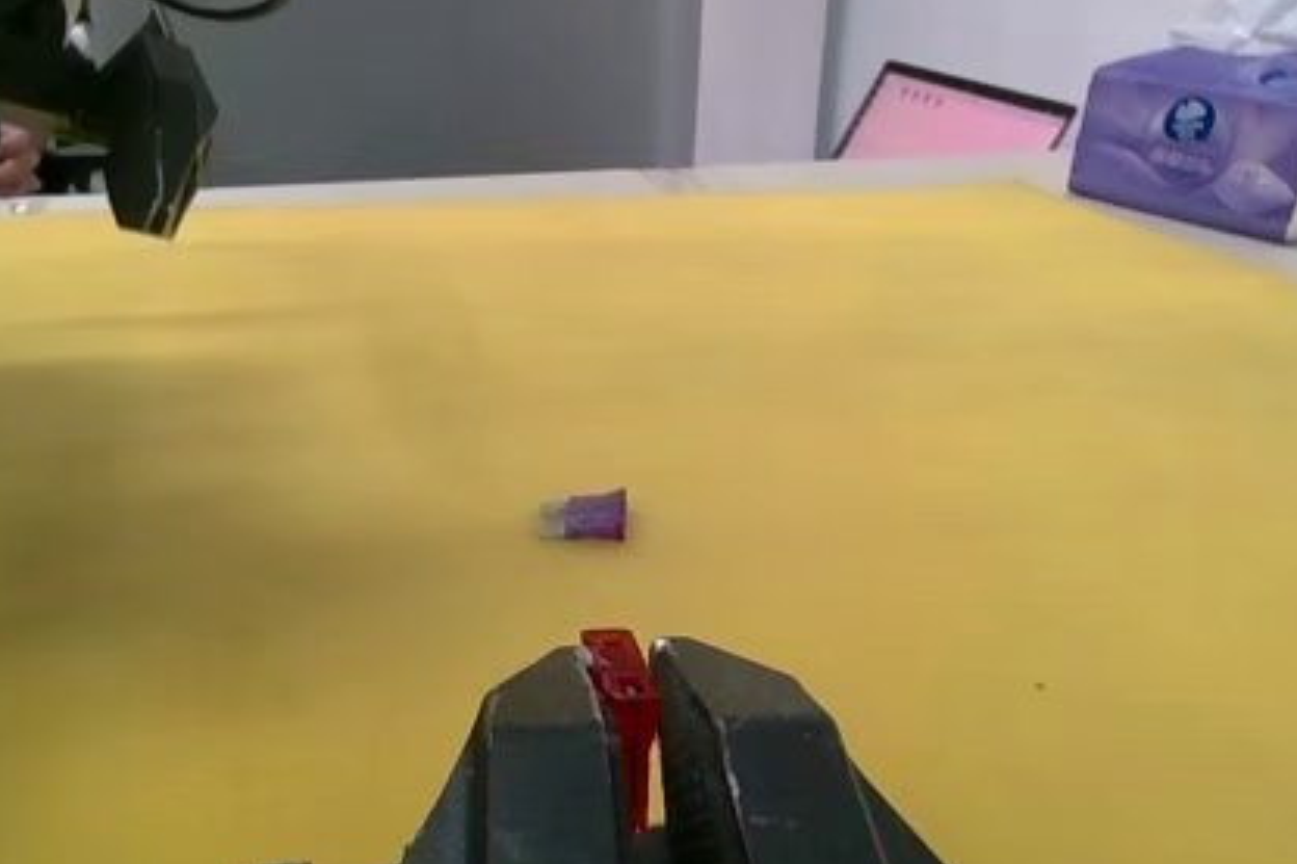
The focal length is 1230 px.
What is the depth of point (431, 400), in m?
0.308
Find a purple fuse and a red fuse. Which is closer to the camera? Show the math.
Purple fuse: pixel (581, 519), depth ~ 24.4 cm
Red fuse: pixel (615, 659), depth ~ 10.4 cm
Compare the depths: 10.4 < 24.4
Closer to the camera: red fuse
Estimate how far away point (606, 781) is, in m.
0.074
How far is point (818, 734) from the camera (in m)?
0.078
